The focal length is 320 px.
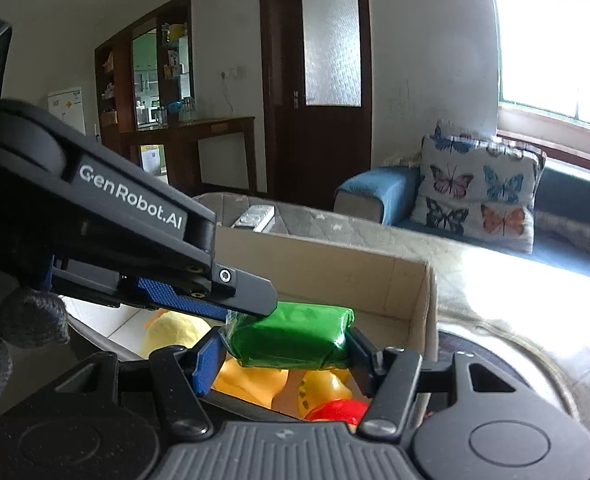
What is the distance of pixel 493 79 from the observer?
4.459 feet

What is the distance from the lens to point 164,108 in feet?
8.199

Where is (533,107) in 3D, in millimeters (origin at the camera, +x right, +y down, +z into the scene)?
(1693, -955, 1668)

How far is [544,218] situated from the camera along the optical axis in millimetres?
1260

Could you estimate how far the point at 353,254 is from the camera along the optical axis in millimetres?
297

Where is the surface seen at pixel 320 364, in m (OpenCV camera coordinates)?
(0.010, 0.049, 0.120)

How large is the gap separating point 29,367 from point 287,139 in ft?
7.885

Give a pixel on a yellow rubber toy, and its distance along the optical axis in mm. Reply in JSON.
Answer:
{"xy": [321, 389], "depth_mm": 186}

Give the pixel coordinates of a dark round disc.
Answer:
(496, 363)

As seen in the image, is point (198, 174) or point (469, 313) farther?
point (198, 174)

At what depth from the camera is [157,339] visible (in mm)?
215

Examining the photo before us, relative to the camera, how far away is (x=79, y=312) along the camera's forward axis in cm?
23.1

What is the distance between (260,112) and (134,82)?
2.362 m

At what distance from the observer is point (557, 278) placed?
360 mm

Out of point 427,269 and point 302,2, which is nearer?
point 427,269

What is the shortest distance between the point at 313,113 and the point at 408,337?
223.0 cm

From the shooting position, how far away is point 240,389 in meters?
0.180

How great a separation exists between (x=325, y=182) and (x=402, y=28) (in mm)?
1252

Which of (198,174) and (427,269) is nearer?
(427,269)
